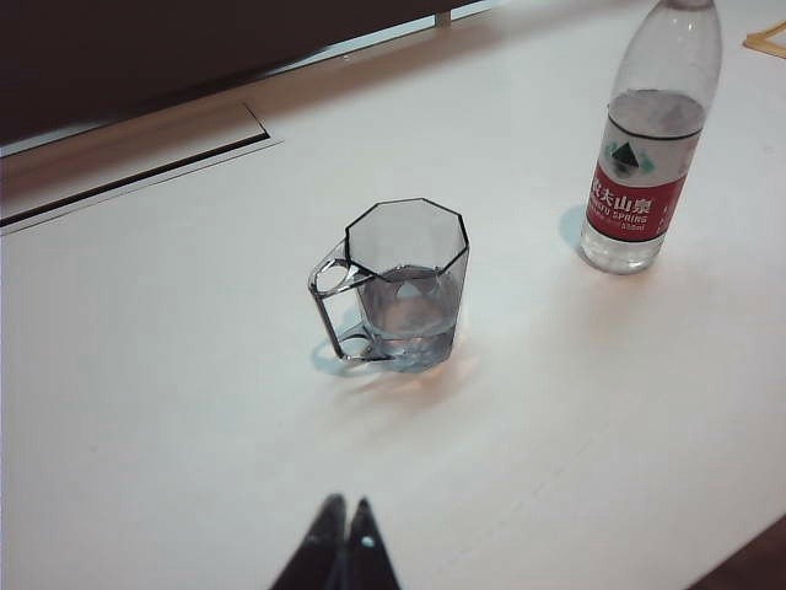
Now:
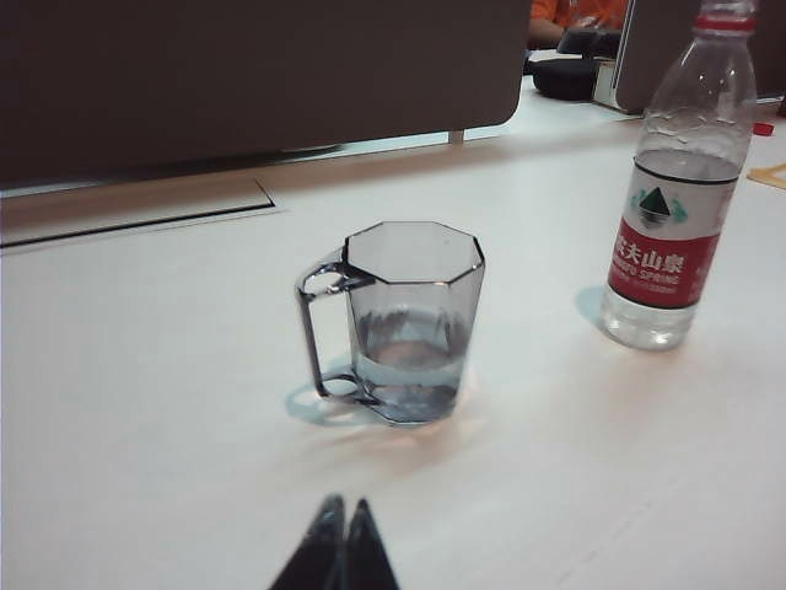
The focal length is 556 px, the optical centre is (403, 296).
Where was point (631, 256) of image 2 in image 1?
[605, 198]
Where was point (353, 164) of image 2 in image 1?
[341, 67]
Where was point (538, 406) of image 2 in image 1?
[522, 341]
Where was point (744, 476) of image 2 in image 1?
[689, 393]
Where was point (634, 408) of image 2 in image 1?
[603, 336]
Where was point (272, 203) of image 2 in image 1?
[266, 133]
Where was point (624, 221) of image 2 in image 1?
[599, 166]
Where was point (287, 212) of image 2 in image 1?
[281, 142]
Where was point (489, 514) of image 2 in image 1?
[482, 444]
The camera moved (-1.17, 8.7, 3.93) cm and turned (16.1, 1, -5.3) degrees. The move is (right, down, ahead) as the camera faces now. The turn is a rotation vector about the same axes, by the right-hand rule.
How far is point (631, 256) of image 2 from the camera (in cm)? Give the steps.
Match in image 1: (605, 198)
Lens distortion: small
With the camera's turn undone = (605, 198) rotated by (-16.1, -1, 5.3) degrees = (594, 374)
Shift in y = 374 − 256 = 118 px
Pixels from centre = 374 − 296 = 78 px
Depth = (focal length × move down − pixels from centre × move ahead) / shift = (556 × 8.7 − 78 × 3.93) / 118 = (4837.2 − 306.54) / 118 = 4530.66 / 118 = 38.4 cm
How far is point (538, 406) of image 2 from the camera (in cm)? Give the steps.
Match in image 1: (522, 341)
Lens distortion: small
With the camera's turn undone = (522, 341) rotated by (-16.1, -1, 5.3) degrees = (507, 517)
Shift in y = 517 − 406 = 111 px
Pixels from centre = 517 − 296 = 221 px
Depth = (focal length × move down − pixels from centre × move ahead) / shift = (556 × 8.7 − 221 × 3.93) / 111 = (4837.2 − 868.53) / 111 = 3968.67 / 111 = 35.8 cm
